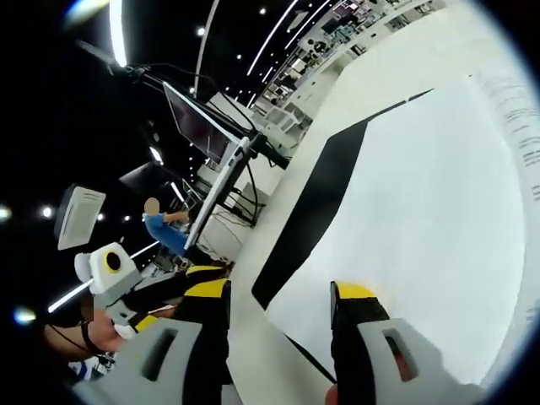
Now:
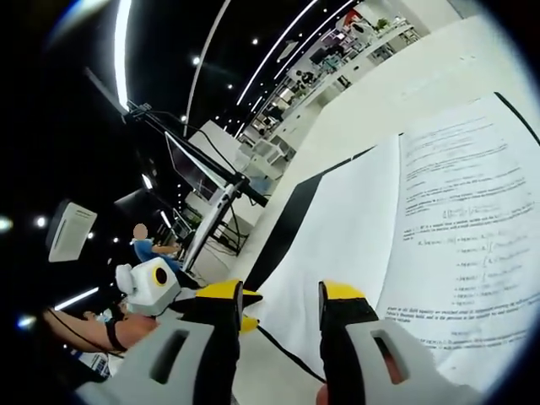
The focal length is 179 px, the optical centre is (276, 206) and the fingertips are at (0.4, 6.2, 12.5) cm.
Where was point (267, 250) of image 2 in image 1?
[296, 218]
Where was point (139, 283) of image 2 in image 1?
[94, 270]
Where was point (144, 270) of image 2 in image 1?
[96, 257]
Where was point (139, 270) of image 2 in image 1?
[93, 257]
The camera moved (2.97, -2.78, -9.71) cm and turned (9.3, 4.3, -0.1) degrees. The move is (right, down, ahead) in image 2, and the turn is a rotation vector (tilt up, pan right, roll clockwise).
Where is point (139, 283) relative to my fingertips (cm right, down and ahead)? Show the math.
Match in image 1: (94, 270)
Lens distortion: too large to triangulate
Depth by eye ≈ 15.9 cm
Right of the camera ≈ -17.2 cm
Down from the camera ≈ 9.6 cm
From the fingertips = (right, down, depth) − fingertips = (-17.2, 9.6, 15.9) − (0.4, 6.2, 12.5) = (-17.6, 3.4, 3.4) cm
Between the fingers? no
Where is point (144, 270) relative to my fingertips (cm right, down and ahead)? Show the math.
Match in image 1: (96, 257)
Lens distortion: too large to triangulate
Depth by eye ≈ 16.8 cm
Right of the camera ≈ -16.6 cm
Down from the camera ≈ 8.0 cm
From the fingertips = (right, down, depth) − fingertips = (-16.6, 8.0, 16.8) − (0.4, 6.2, 12.5) = (-17.0, 1.8, 4.3) cm
Between the fingers? no
